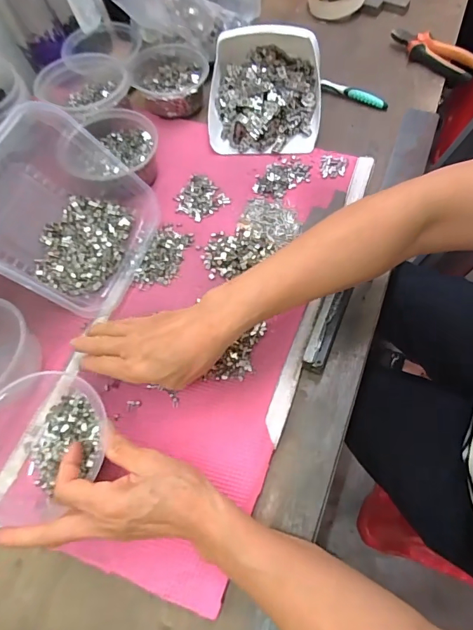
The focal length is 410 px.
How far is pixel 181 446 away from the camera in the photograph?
41.3 cm

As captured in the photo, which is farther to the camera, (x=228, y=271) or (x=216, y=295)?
(x=228, y=271)

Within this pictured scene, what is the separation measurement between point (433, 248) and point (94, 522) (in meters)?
0.364

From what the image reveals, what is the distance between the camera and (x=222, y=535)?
33.2 cm

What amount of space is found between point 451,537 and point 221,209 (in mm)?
512

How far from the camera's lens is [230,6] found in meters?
0.720

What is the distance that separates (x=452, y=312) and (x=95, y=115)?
558mm

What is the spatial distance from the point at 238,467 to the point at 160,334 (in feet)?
0.475

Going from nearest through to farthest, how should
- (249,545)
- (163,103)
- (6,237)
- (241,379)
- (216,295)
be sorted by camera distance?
(249,545)
(216,295)
(241,379)
(6,237)
(163,103)

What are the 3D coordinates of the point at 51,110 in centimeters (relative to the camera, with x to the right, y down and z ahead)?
(-17.7, -20.3, 43.2)

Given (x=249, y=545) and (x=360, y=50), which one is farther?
(x=360, y=50)

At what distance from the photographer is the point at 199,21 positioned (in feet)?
2.016

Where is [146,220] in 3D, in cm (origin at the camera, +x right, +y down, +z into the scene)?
(-10.3, -11.7, 51.9)

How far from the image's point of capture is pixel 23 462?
0.431 m

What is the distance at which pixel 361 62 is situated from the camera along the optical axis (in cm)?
62.9

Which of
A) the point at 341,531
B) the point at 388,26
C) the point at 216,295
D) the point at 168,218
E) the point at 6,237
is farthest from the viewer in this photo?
the point at 341,531

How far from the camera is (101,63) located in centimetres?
59.8

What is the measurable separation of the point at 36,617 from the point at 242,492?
19.5cm

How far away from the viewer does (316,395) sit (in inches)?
16.59

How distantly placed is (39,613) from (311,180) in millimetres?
519

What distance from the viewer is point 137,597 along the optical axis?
0.376 metres

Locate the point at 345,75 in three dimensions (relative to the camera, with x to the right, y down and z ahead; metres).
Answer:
(0.173, -0.376, 0.607)

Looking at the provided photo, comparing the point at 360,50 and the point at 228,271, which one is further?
the point at 360,50
